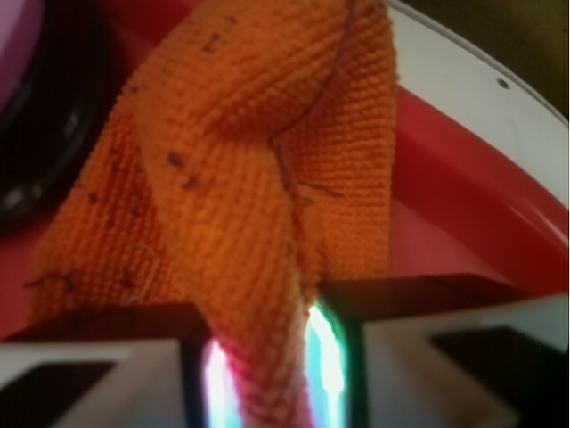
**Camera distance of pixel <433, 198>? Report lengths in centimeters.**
The camera is 7.7 cm from pixel <433, 198>.

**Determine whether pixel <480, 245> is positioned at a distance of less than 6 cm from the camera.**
No.

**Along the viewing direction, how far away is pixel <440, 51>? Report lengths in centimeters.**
Around 9.1 cm.

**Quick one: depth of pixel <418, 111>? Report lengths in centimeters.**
It's roughly 6.9 cm from the lens.

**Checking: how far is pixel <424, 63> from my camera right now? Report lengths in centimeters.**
Maybe 9.0 cm.

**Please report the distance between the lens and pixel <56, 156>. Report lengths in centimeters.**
Approximately 7.3 cm.

